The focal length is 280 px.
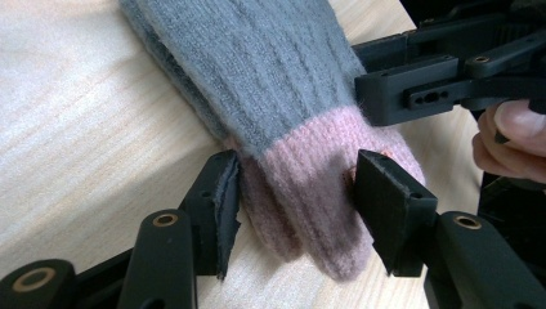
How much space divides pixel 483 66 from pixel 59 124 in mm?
149

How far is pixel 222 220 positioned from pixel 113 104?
0.06m

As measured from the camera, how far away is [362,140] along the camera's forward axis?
126mm

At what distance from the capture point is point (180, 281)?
0.155 feet

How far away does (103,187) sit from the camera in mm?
87

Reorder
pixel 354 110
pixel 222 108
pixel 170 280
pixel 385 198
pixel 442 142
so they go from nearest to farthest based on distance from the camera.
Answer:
pixel 170 280
pixel 385 198
pixel 222 108
pixel 354 110
pixel 442 142

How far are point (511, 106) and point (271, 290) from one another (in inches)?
5.48

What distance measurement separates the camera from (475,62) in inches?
4.28

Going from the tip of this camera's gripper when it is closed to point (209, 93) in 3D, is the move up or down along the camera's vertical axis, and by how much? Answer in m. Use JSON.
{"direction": "up", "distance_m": 0.029}

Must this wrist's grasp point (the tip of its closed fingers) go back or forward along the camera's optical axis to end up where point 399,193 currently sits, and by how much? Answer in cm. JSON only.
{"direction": "back", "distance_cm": 4.2}

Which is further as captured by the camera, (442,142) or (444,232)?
(442,142)

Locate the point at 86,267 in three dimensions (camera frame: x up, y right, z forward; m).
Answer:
(-0.032, -0.053, 0.079)

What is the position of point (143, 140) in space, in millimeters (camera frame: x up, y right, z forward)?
(5, -45, 97)

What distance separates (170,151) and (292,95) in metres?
0.05

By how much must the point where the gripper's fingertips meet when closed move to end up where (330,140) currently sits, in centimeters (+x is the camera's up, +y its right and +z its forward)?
(1.3, 1.4, 0.2)

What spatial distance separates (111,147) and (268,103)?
56mm

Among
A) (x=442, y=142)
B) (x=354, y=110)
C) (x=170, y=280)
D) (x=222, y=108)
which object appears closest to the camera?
(x=170, y=280)

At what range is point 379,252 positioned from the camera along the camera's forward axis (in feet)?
0.28

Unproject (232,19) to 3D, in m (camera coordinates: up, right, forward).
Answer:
(0.052, -0.016, 0.107)

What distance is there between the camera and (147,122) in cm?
10.0

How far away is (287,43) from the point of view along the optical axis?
0.12m

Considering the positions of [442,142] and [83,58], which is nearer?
[83,58]

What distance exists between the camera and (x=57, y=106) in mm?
86

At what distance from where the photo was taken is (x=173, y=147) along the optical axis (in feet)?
0.34

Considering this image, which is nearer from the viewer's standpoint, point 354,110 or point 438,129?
point 354,110

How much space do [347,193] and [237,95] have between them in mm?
53

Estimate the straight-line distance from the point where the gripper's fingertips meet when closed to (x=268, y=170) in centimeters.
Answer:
1.6
